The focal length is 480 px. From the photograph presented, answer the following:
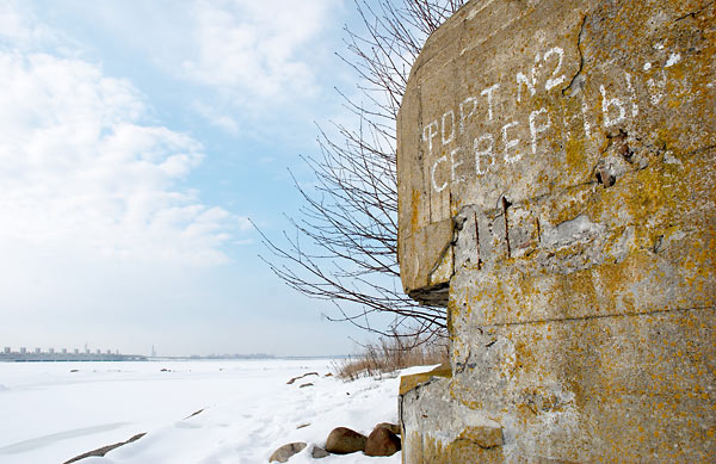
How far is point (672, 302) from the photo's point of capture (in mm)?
1310

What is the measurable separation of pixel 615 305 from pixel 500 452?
2.03 feet

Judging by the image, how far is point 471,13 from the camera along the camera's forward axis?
6.41 ft

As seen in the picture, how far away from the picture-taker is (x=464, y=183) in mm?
1867

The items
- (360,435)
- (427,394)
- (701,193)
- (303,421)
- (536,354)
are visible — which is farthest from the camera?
(303,421)

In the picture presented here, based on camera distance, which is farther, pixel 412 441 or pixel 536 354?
pixel 412 441

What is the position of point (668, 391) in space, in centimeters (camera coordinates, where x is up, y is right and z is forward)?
(-43, 83, 129)

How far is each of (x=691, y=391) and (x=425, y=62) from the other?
1.57m

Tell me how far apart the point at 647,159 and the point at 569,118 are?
281mm

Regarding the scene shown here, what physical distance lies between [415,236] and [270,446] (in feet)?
12.3

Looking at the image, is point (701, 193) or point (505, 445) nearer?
point (701, 193)

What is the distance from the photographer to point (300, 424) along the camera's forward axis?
582 centimetres

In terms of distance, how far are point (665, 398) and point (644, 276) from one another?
1.08 ft

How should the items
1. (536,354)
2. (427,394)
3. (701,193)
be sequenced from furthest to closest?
(427,394), (536,354), (701,193)

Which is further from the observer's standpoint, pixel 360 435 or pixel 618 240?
pixel 360 435

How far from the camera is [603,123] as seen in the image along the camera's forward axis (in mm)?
1510

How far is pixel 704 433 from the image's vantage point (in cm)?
123

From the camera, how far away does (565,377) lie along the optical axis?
4.84 feet

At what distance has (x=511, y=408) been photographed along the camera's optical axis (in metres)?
1.60

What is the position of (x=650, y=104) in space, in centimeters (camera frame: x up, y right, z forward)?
(38, 86, 142)

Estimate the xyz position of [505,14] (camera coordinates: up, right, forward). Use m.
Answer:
(0.82, 0.56, 1.83)

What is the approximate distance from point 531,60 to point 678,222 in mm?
750

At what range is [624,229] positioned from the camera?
1424 millimetres
